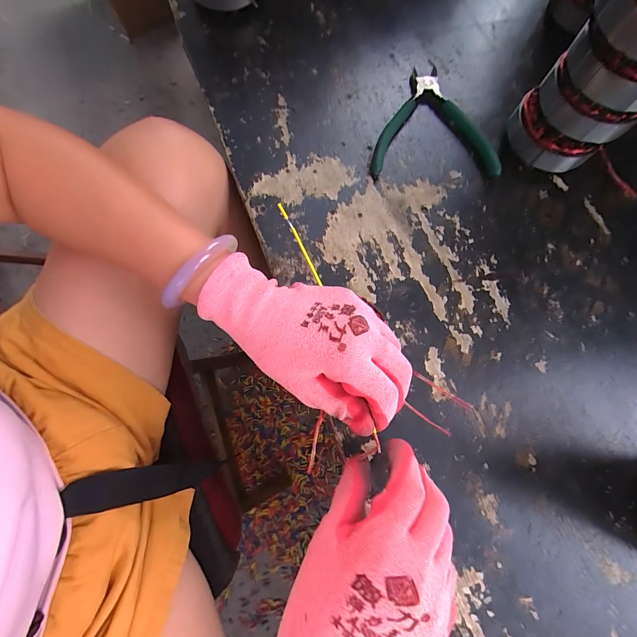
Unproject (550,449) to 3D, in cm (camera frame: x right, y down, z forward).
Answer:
(19.7, 11.1, 26.9)

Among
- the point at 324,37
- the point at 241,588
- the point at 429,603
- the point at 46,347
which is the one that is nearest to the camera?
the point at 429,603

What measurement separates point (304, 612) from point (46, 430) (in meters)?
0.270

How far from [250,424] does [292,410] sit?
0.110 metres

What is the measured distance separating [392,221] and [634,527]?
1.072 feet

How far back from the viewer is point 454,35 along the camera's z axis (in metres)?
0.370

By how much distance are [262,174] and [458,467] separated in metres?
0.326

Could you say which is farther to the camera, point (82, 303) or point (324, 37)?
point (324, 37)

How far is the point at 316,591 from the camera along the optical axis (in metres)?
0.167

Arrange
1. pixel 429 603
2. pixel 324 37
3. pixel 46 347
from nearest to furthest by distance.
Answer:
pixel 429 603 → pixel 46 347 → pixel 324 37

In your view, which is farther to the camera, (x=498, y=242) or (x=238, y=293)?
(x=498, y=242)

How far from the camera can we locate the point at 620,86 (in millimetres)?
245

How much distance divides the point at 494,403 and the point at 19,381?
43.5 cm

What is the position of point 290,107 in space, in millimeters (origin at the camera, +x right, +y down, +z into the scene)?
(-30, -229, 343)

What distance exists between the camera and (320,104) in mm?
346

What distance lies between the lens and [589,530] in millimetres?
254

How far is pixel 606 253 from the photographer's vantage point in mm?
317

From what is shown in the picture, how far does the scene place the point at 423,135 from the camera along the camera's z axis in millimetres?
343

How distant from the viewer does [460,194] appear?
32.9 centimetres

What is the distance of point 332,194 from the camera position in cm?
32.2

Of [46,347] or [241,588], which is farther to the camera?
[241,588]

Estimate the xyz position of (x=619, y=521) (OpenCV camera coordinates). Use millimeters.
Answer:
(243, 163, 255)

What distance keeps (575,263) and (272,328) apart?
0.313m
